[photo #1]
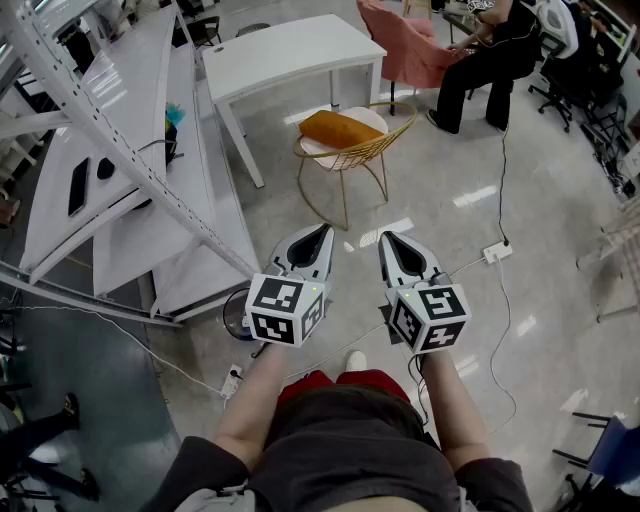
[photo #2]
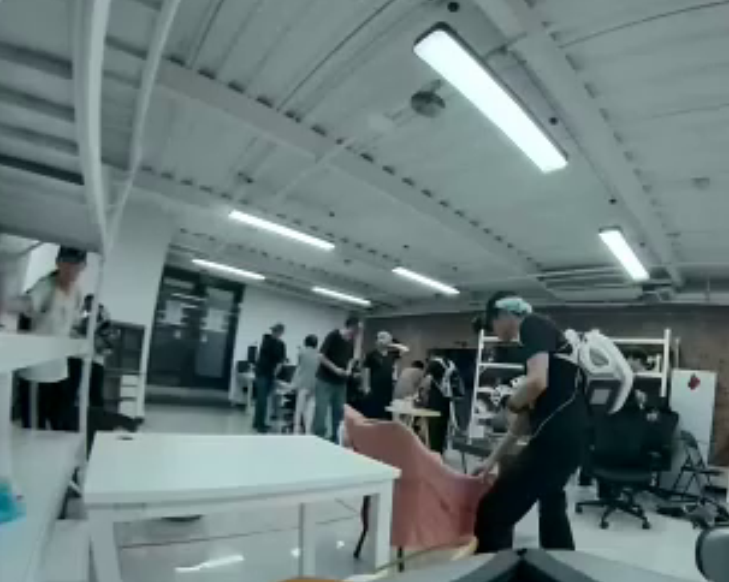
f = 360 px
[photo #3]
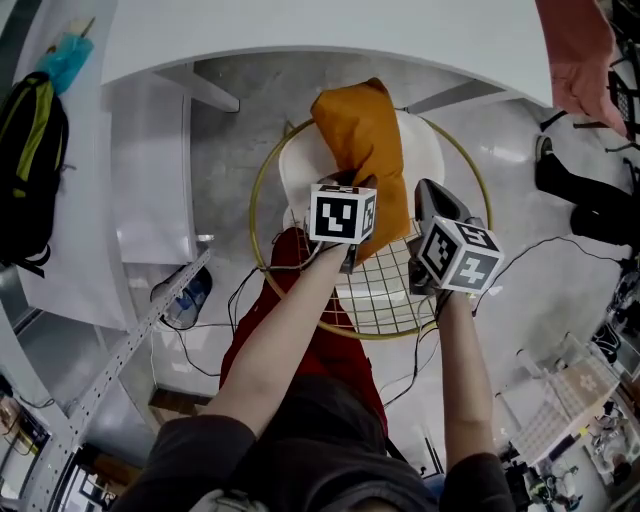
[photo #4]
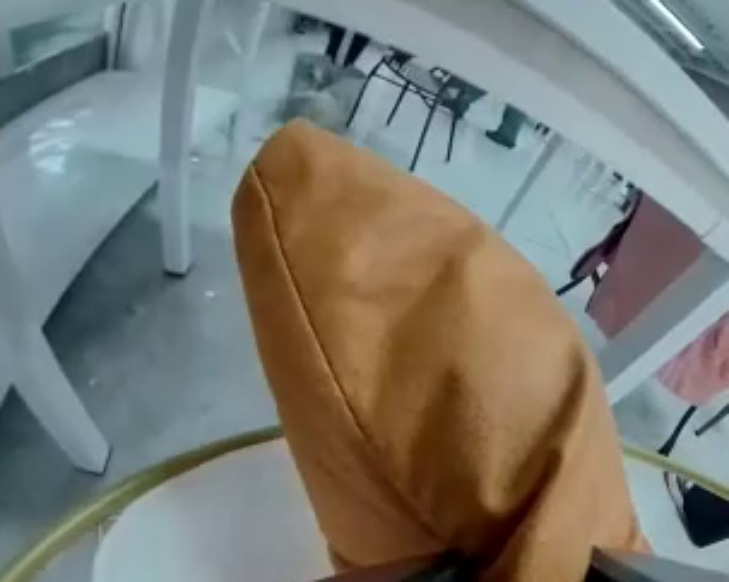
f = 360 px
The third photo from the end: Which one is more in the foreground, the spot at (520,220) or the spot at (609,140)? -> The spot at (609,140), I think.
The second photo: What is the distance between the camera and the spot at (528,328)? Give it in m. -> About 1.44 m from the camera.
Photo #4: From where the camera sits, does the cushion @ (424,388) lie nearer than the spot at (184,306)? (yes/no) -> yes
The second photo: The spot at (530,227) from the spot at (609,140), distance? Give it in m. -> I'd say 1.77 m.
